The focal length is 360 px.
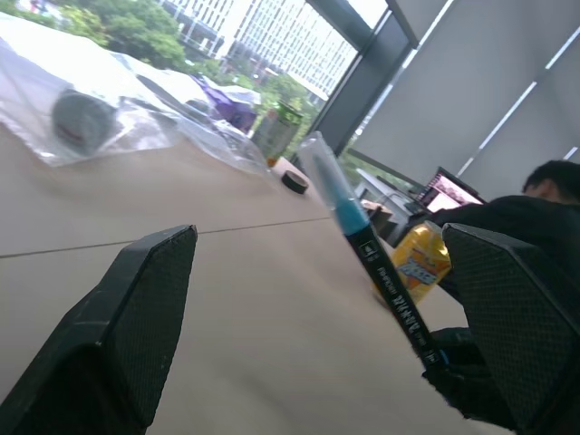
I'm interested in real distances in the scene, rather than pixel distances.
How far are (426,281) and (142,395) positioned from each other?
38.4cm

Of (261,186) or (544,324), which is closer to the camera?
(544,324)

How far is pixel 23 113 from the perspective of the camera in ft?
0.925

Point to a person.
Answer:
(554, 182)

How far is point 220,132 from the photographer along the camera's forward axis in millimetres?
507

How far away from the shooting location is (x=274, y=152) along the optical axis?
23.39 inches

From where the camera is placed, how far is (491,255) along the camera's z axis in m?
0.079

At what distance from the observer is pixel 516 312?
0.229 feet

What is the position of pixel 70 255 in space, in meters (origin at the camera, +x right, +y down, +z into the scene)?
(-0.138, 0.022, 0.221)

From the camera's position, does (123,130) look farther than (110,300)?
Yes

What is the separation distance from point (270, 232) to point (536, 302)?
0.361m

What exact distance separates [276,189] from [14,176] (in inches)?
14.23

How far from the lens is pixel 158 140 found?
396mm

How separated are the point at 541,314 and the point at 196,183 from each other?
39.8cm

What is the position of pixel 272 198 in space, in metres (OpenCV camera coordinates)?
(-0.027, -0.030, 0.523)

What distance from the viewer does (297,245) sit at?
0.433 metres

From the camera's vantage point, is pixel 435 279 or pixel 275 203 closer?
pixel 435 279

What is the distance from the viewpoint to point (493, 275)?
78 mm
